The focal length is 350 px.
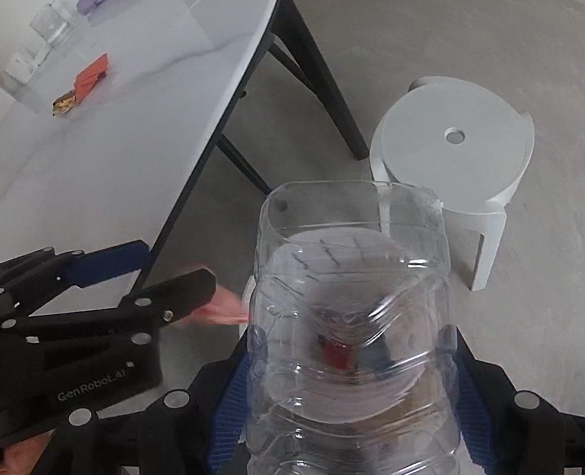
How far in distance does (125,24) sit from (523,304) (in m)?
1.103

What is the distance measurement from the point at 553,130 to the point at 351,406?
1202mm

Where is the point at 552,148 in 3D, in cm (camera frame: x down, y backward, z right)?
(-29.4, -84.8, 80.4)

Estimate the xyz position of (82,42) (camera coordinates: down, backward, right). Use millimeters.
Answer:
(-426, -584, -489)

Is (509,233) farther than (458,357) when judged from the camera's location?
Yes

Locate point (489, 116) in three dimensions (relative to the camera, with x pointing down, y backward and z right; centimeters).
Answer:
(-22.1, -52.0, 34.0)

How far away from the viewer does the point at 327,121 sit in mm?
1178

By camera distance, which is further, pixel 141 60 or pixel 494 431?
pixel 141 60

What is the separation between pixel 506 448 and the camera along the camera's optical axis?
5.6 cm

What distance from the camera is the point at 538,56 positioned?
0.968 metres

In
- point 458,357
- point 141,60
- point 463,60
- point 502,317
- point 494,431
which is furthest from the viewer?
point 463,60

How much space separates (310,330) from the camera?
9.7 cm

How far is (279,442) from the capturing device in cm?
8.8

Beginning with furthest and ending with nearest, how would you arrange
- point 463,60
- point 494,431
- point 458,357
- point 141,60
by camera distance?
point 463,60 → point 141,60 → point 458,357 → point 494,431

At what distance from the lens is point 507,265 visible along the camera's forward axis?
801mm

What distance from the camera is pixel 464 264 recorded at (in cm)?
84.8

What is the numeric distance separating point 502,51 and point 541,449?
1.455m

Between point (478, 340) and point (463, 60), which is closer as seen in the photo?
point (478, 340)

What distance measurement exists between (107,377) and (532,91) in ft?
4.422

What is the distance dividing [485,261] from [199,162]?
1.988 feet

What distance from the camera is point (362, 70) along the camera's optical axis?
121.7 centimetres

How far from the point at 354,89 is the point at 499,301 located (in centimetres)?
88.5

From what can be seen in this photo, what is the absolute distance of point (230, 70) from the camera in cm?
30.1
